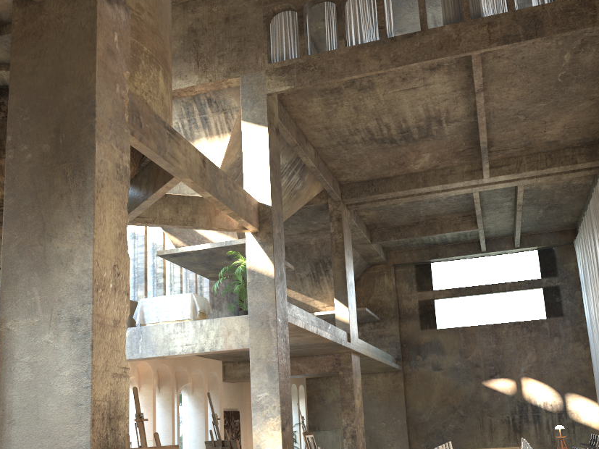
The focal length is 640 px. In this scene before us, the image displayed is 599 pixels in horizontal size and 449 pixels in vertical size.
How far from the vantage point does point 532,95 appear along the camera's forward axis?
1605 cm

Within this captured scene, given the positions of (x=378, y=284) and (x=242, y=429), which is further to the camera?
(x=378, y=284)

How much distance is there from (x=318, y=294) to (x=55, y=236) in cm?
2086

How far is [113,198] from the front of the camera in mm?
6722

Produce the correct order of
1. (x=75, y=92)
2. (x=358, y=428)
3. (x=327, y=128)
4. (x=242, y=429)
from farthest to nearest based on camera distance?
(x=242, y=429), (x=358, y=428), (x=327, y=128), (x=75, y=92)

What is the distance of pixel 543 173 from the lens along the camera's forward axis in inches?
770

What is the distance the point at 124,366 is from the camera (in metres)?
6.38

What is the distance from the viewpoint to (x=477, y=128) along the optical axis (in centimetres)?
1767

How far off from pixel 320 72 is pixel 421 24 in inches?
90.3

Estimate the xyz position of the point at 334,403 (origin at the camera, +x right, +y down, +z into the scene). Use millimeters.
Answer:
(1576, 8134, 28231)

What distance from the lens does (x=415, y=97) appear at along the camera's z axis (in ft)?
52.2

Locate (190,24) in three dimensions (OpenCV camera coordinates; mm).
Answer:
(-2523, -4584, 15467)

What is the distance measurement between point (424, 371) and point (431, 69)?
655 inches

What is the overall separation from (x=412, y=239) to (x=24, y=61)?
22027 millimetres

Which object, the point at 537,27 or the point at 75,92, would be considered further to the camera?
the point at 537,27

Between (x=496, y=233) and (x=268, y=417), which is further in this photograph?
(x=496, y=233)

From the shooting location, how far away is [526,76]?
15190mm

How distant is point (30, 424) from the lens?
5924mm

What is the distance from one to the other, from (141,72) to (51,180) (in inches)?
144

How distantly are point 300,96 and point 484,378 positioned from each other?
1684cm

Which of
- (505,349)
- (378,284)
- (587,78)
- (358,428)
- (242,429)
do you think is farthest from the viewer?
(378,284)

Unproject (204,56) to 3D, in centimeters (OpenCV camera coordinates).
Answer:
(-215, -378, 1509)

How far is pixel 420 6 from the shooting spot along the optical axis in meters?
13.7
